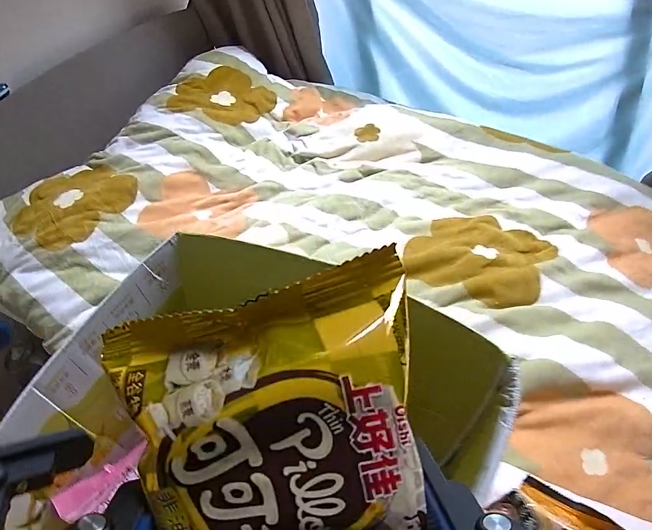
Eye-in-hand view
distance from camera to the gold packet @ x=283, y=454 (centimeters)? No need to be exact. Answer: 7 cm
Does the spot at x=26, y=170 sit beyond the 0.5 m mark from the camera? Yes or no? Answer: yes
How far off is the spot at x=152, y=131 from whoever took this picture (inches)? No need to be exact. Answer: 37 in
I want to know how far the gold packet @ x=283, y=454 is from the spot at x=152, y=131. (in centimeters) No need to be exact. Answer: 105 cm
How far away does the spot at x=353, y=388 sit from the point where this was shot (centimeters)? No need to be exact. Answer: 8 cm
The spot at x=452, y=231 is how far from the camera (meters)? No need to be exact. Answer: 0.73 m
